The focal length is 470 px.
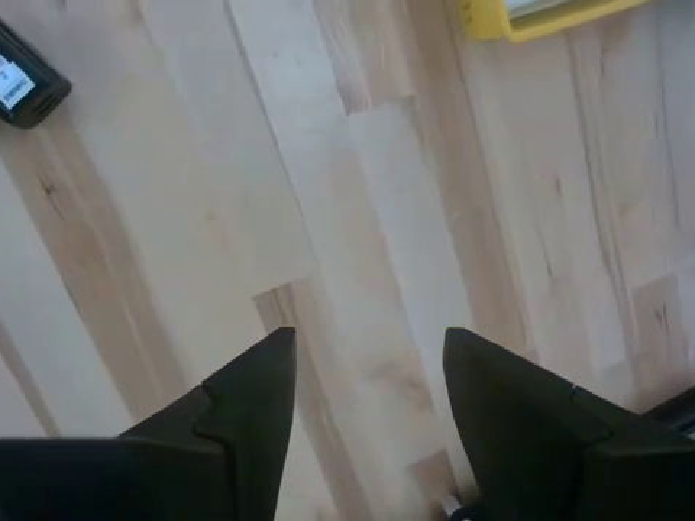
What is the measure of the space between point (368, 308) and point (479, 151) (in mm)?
123

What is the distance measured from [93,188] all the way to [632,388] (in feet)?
1.35

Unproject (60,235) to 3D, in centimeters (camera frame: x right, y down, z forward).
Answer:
(-15.1, -1.3, 23.8)

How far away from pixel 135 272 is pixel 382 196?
0.15m

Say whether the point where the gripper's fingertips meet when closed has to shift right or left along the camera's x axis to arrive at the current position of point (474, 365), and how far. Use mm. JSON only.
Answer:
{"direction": "right", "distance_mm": 18}

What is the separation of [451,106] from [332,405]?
8.01 inches

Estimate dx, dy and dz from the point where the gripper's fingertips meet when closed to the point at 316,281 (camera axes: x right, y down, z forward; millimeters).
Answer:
(-25, -7, 176)

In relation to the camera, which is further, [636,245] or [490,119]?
[636,245]

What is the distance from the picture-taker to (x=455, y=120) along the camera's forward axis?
294mm

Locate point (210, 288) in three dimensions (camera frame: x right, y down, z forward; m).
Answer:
(-0.079, 0.016, 0.267)

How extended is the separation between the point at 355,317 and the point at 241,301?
73 millimetres

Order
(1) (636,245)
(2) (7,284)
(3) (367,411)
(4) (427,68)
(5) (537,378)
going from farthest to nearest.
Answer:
(1) (636,245)
(3) (367,411)
(4) (427,68)
(2) (7,284)
(5) (537,378)

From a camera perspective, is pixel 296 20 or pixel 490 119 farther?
pixel 490 119

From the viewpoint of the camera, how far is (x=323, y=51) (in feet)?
0.86

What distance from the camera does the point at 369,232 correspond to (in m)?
0.29

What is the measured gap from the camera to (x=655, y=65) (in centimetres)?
33.2

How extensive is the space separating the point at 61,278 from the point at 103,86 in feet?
0.34

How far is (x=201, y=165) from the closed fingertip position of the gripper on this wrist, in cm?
18.2

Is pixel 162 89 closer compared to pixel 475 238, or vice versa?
pixel 162 89

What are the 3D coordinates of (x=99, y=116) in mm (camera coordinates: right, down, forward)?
(-128, -74, 234)

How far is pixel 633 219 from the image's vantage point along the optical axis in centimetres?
35.0

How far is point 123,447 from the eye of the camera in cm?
3.4

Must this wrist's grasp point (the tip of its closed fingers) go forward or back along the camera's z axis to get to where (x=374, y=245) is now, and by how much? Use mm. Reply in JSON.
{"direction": "forward", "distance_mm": 183}

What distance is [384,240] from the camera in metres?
0.29

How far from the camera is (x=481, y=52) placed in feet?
0.95

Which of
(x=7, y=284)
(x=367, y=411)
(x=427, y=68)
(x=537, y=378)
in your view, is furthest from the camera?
(x=367, y=411)

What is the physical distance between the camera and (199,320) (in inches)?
10.54
